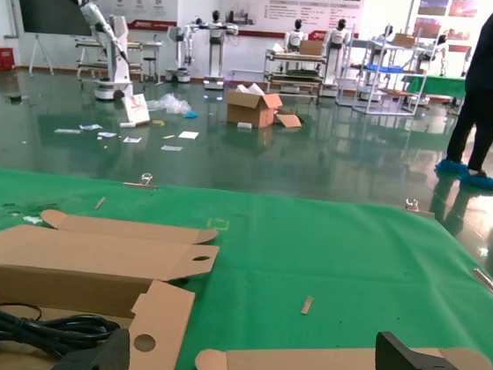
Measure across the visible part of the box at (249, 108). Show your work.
Physical span: about 55.2 cm
Endpoints: (228, 107), (274, 111)
Span in pixels = sqrt((274 - 228)^2 + (111 - 107)^2) = 46 px
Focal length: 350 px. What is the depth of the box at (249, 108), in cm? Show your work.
Depth = focal length * physical span / span in pixels = 350 * 55.2 / 46 = 420.0 cm
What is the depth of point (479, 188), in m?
2.856
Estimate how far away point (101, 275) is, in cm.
39.3
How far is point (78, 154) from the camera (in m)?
3.000
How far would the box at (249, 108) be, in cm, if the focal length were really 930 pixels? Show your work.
Depth = focal length * physical span / span in pixels = 930 * 55.2 / 46 = 1116.0 cm
